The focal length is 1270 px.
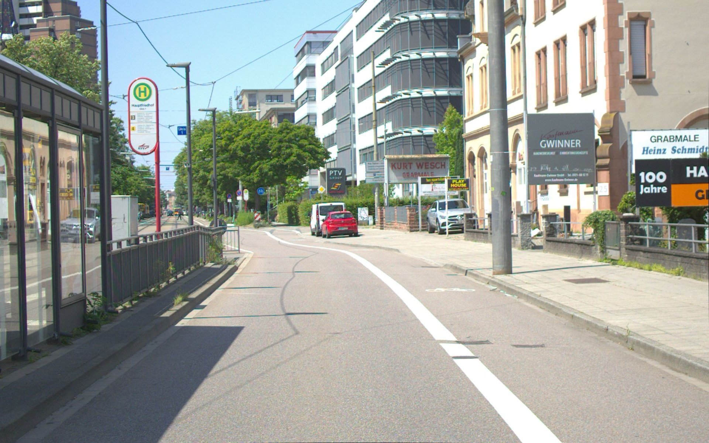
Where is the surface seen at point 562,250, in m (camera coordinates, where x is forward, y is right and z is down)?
(33.80, 5.63, 0.89)

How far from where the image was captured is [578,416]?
9205 millimetres

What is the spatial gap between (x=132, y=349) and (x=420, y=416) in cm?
426

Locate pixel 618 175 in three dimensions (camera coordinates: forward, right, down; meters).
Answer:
(38.87, 8.19, -1.26)

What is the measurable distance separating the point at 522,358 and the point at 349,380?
7.97 ft

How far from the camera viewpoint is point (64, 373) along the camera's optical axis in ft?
35.3

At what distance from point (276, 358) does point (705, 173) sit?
630 inches

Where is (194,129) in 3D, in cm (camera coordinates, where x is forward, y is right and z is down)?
(2884, -360, -198)

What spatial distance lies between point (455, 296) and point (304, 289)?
3.36m

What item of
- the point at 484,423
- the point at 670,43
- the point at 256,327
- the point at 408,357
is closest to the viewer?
the point at 484,423

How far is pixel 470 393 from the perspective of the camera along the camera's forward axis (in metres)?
10.4

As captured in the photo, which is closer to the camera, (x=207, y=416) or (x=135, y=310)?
(x=207, y=416)

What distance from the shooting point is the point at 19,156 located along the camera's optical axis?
441 inches

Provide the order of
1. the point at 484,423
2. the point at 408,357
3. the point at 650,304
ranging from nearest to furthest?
the point at 484,423 → the point at 408,357 → the point at 650,304

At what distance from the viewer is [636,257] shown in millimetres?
26183

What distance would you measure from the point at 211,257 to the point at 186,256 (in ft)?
18.0

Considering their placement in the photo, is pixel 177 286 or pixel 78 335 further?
pixel 177 286

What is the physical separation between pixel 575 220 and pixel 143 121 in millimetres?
20243

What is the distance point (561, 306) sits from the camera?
18.3 m

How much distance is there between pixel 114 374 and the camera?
447 inches

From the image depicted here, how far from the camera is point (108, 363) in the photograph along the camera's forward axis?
11.5 metres

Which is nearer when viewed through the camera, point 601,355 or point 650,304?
point 601,355

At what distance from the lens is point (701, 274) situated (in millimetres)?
21738
